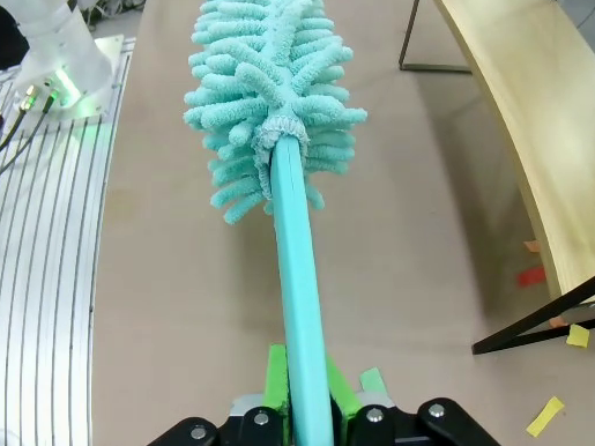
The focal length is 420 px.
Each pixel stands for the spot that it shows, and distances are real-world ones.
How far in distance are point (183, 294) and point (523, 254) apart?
38.9 centimetres

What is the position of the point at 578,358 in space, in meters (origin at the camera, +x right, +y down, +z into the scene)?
(0.326, 0.150, 0.387)

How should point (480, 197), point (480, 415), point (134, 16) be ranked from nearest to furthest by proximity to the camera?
1. point (480, 415)
2. point (480, 197)
3. point (134, 16)

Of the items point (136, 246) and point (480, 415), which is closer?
point (480, 415)

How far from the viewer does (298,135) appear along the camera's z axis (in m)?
0.16

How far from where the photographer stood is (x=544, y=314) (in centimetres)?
26.8

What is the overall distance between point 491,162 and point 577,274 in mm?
270

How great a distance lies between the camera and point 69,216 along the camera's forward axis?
1.981 ft

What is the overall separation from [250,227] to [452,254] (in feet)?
0.74

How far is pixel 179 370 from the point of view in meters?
0.38

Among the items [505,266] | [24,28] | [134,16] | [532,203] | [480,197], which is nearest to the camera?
[532,203]

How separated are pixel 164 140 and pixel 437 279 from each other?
36.5 centimetres

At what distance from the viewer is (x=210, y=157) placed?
492 mm

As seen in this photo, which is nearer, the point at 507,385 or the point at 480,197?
the point at 507,385

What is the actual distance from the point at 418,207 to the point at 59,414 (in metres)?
0.55

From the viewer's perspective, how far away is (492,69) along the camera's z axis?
1.152ft

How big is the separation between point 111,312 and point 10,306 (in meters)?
0.28

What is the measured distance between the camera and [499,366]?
386 mm

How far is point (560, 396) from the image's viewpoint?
369 mm

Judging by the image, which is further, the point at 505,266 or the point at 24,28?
the point at 24,28

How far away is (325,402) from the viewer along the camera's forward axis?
0.12 metres

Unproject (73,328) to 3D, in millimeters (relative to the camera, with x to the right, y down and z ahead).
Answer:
(-321, 149, 526)

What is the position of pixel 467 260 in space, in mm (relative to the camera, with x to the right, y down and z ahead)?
(190, 40, 439)
